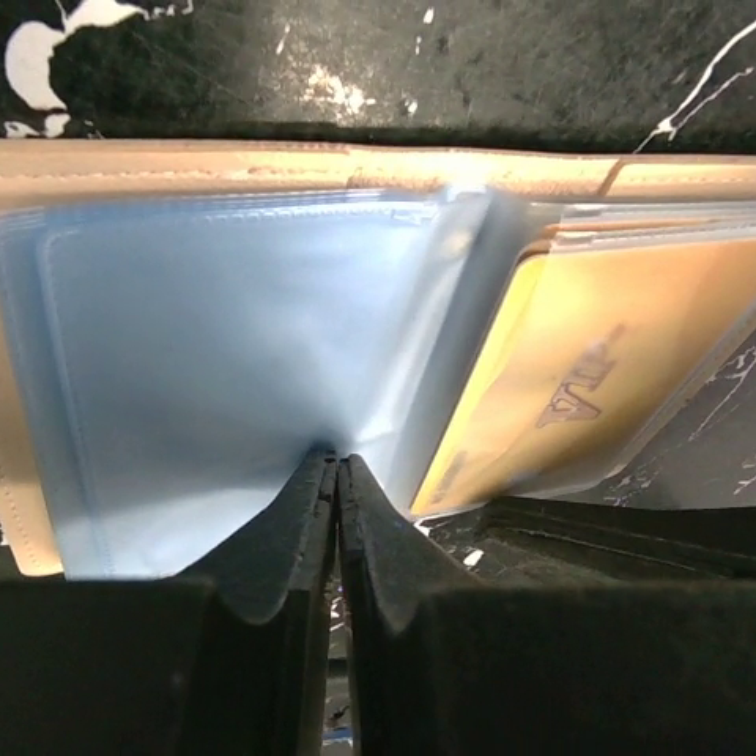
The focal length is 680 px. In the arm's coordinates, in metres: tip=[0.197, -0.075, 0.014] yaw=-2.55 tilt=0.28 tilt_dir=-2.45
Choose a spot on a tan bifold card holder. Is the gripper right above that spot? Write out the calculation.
Tan bifold card holder: at (548, 284)
Going straight down, the gripper lands at: (332, 465)
Gap right in the picture ≈ 0.041 m
Gap up in the picture ≈ 0.042 m
Picture right, in the arm's axes = (cos(yaw), sin(yaw)) = (cos(-2.55), sin(-2.55)) = (-0.830, -0.558)
Picture up, in the arm's axes = (-sin(yaw), cos(yaw)) = (0.558, -0.830)
Move = gap right × picture right + gap up × picture up = 0.041 × (-0.830, -0.558) + 0.042 × (0.558, -0.830) = (-0.011, -0.058) m
New position = tip + move = (0.197, -0.075) + (-0.011, -0.058) = (0.186, -0.133) m
Length of the move = √((-0.011)² + (-0.058)²) = 0.059 m
Lined up (within 0.02 m)? 0.059 ≥ 0.02, so no
